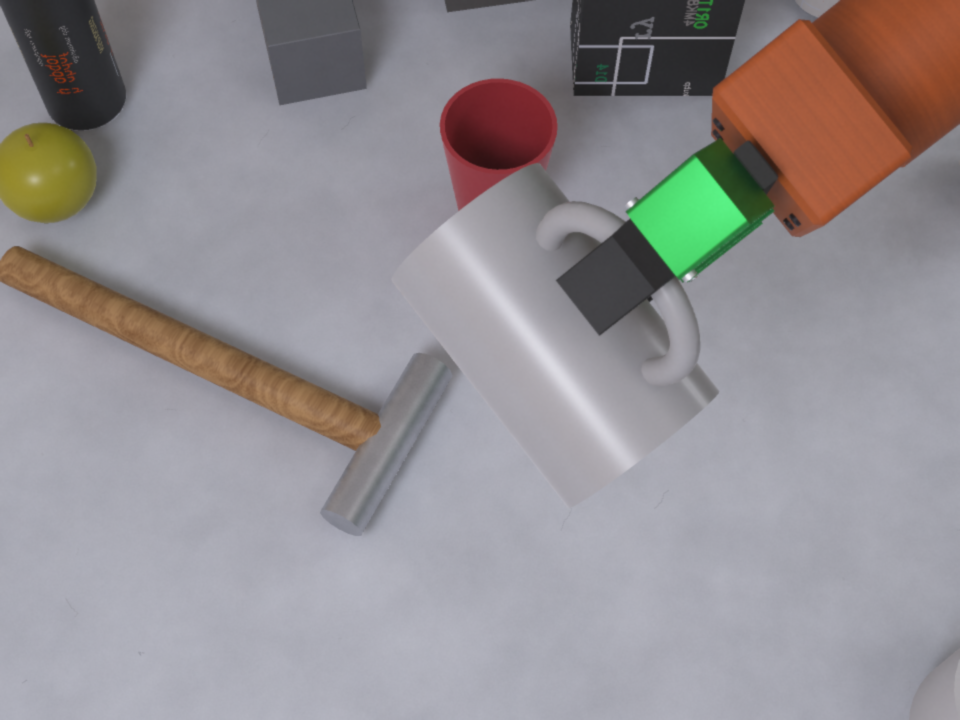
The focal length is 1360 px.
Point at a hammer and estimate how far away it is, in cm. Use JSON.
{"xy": [256, 381], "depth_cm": 78.5}
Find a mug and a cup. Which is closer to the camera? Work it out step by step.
Mug: pixel (544, 340), depth ≈ 45.2 cm
Cup: pixel (494, 134), depth ≈ 84.4 cm
Depths: 45.2 < 84.4
Answer: mug
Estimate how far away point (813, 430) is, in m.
0.800
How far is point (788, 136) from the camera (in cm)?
40.4
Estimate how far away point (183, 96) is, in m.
0.909
